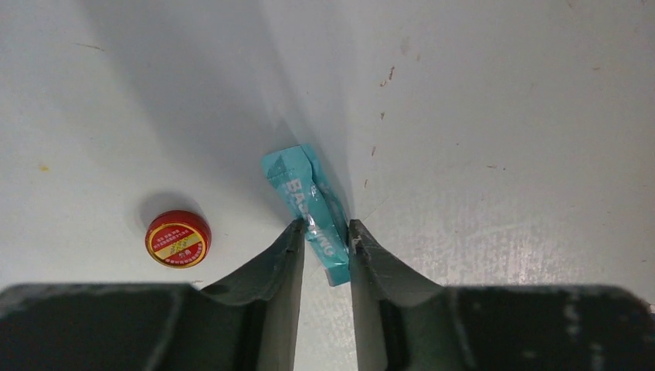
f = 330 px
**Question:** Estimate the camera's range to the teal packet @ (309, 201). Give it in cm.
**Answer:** The distance between the lens and the teal packet @ (309, 201) is 13.7 cm.

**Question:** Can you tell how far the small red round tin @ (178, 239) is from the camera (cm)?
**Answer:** Measured from the camera, the small red round tin @ (178, 239) is 13.7 cm away.

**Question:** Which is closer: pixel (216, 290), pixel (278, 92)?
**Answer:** Of pixel (216, 290) and pixel (278, 92), the one in front from the camera's view is pixel (216, 290).

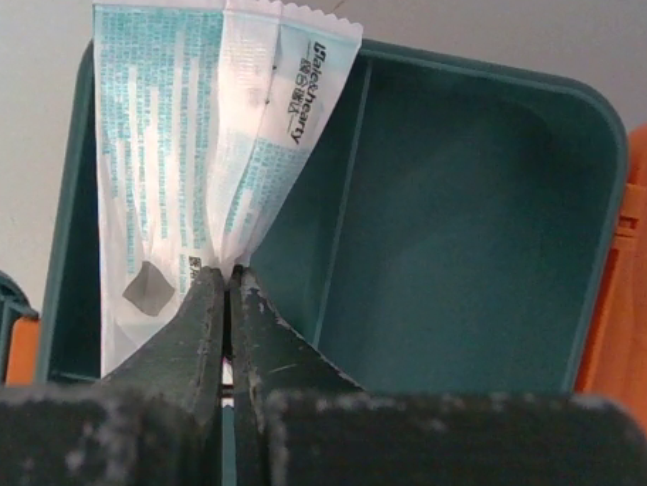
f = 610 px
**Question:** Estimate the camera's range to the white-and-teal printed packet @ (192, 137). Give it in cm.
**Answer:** The distance between the lens and the white-and-teal printed packet @ (192, 137) is 13.5 cm.

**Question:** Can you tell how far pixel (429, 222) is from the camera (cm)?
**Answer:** Measured from the camera, pixel (429, 222) is 19.9 cm away.

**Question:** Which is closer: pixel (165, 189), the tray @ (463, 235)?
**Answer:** Of pixel (165, 189) and the tray @ (463, 235), the one in front from the camera's view is pixel (165, 189).

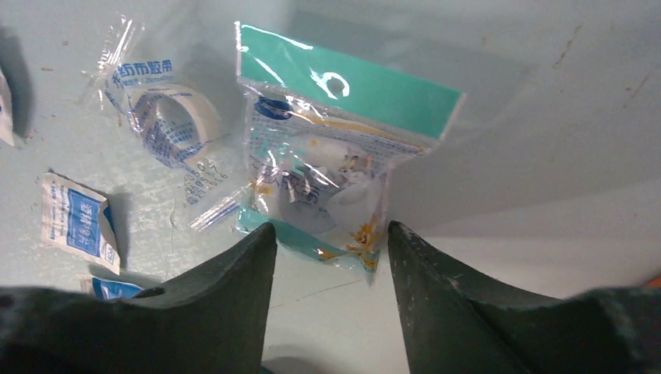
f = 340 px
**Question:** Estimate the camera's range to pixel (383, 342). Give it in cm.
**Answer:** The distance between the lens and pixel (383, 342) is 18.2 cm.

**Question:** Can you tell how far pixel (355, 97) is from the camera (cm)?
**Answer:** Measured from the camera, pixel (355, 97) is 10.6 cm away.

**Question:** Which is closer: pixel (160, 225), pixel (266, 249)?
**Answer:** Of pixel (160, 225) and pixel (266, 249), the one in front from the camera's view is pixel (266, 249).

